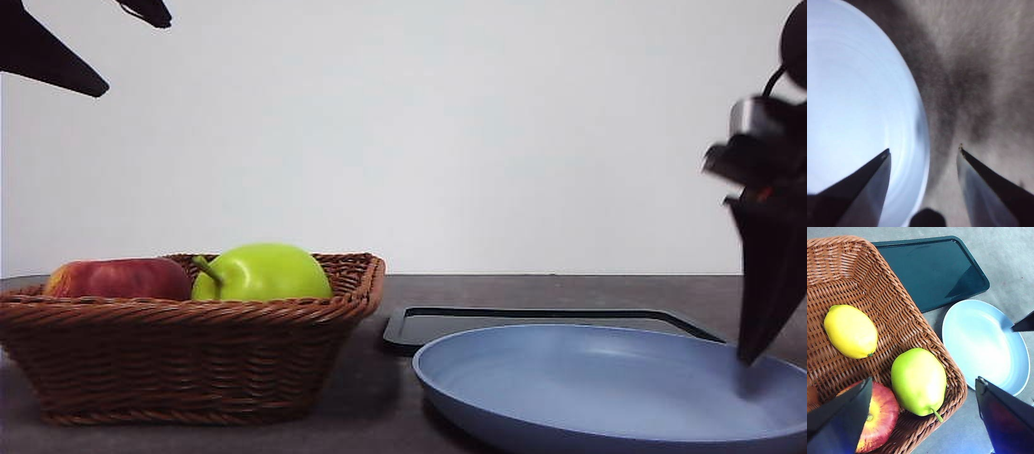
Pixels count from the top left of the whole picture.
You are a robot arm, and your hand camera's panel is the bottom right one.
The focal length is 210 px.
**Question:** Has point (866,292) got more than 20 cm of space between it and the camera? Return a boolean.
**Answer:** True

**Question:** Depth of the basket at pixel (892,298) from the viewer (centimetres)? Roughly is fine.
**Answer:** Roughly 33 cm.

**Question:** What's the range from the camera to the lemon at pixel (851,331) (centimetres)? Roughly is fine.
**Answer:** Roughly 27 cm.

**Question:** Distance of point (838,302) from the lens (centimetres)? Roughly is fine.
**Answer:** Roughly 33 cm.

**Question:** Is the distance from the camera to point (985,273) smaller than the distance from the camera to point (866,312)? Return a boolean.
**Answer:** False

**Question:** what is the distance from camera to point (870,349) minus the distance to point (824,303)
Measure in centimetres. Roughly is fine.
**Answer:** Roughly -5 cm.

